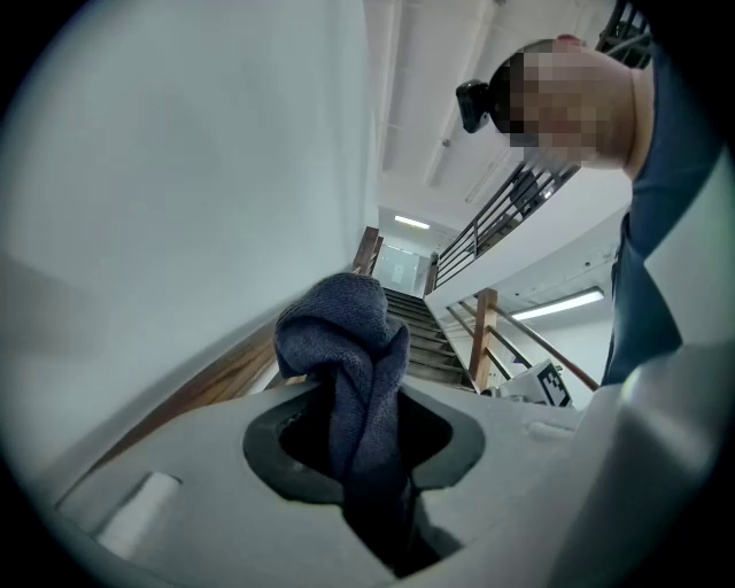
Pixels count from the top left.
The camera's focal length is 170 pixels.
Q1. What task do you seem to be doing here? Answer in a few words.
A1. Holding or moving a cloth

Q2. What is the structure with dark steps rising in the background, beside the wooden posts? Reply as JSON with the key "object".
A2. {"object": "staircase"}

Q3. So how far away from us is the dark blue cloth at x=346, y=343 in this picture, in cm? Format: JSON
A3. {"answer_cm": 8.2}

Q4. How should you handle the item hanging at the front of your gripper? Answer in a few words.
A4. Grip securely, avoid snagging it

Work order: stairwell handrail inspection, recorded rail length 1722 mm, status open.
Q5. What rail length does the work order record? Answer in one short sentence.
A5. The recorded rail length is 1722 mm.

